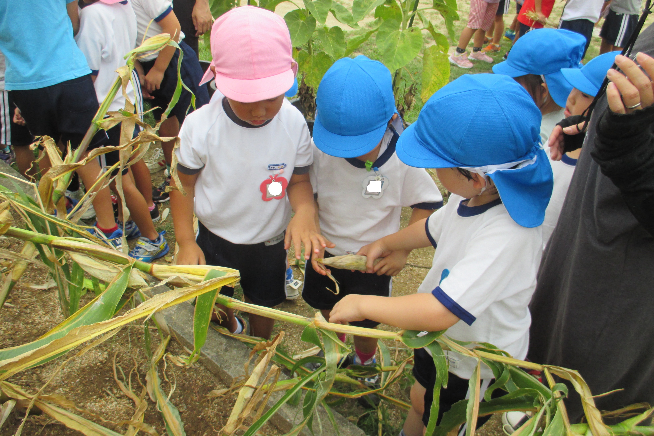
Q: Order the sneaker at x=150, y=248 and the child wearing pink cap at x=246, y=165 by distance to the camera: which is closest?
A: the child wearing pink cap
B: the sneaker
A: A
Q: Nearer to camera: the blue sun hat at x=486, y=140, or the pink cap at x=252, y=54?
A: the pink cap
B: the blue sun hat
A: B
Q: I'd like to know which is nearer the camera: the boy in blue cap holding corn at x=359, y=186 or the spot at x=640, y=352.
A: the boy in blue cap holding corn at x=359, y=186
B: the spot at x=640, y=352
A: B
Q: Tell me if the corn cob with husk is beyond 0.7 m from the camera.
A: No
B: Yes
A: B
